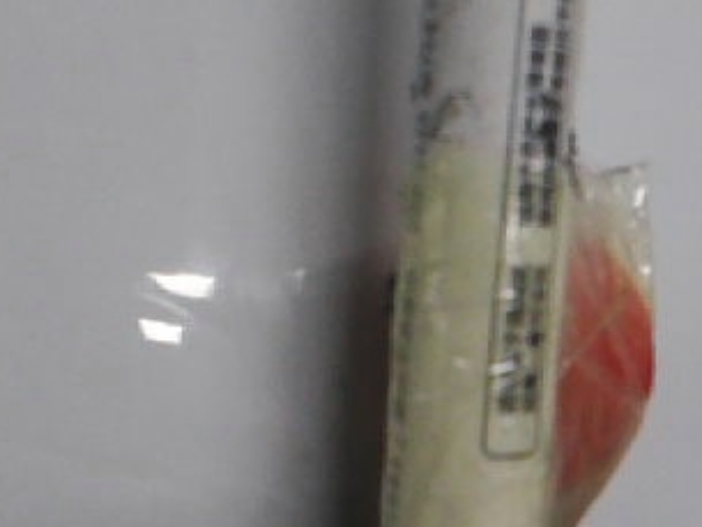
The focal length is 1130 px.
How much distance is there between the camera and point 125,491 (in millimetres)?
113

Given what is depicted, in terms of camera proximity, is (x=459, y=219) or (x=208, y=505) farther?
(x=208, y=505)

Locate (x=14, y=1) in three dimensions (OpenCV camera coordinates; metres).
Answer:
(-0.030, -0.024, 0.108)

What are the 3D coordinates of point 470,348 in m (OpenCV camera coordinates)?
(0.010, 0.007, 0.094)

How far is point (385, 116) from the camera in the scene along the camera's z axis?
0.387ft

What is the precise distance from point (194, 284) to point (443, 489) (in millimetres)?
34

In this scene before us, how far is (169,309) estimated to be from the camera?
4.45 inches

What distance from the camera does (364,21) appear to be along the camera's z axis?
11.7 centimetres

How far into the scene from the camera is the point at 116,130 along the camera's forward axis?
4.36 inches

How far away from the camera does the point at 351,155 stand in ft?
0.38

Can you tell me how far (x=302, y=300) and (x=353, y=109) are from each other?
0.02 metres

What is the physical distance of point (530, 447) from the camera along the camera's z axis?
0.315ft

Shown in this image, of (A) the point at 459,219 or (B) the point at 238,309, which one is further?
(B) the point at 238,309

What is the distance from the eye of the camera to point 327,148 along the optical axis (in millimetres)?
116

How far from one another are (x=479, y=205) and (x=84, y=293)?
4.1 cm

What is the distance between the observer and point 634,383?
0.11 m

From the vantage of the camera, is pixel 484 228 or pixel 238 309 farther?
pixel 238 309

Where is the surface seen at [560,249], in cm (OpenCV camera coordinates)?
(1.8, -0.1, 9.5)

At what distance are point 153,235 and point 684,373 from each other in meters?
0.06

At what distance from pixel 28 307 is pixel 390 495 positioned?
0.04 meters

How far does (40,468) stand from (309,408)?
26 millimetres
